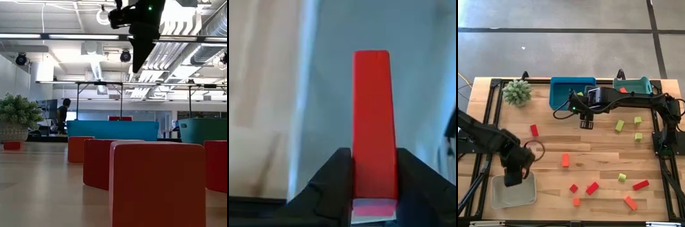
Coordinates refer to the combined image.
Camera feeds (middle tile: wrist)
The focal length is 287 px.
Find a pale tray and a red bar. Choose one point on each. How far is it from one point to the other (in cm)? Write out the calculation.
Pale tray: pixel (433, 49), depth ≈ 28.7 cm
Red bar: pixel (375, 111), depth ≈ 10.1 cm
Offset across the image ≈ 10.1 cm
Depth offset = 28.7 - 10.1 = 18.6 cm
Total distance = √(offset across the image² + depth offset²) = √(10.1² + 18.6²) = 21.2 cm
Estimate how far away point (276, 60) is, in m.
0.253
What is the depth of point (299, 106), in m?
0.276
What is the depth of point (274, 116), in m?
0.279
